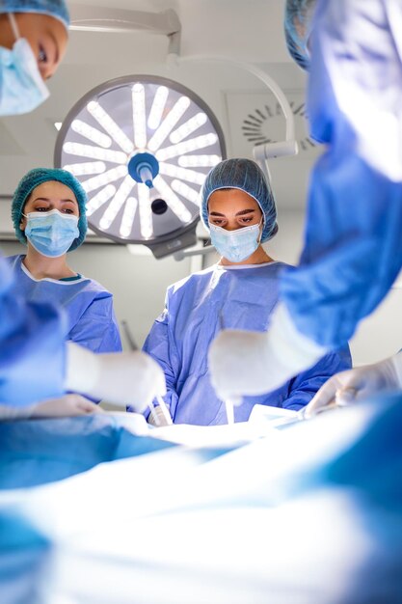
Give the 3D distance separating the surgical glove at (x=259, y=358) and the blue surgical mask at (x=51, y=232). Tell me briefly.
Close to 3.9 feet.
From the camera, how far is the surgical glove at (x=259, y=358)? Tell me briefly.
8.7 feet, roughly.
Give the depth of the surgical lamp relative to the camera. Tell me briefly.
The depth is 11.9 feet.
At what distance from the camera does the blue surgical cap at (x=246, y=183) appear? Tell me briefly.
Estimated at 11.9 feet.
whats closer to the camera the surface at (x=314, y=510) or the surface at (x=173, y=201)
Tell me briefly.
The surface at (x=314, y=510) is closest.
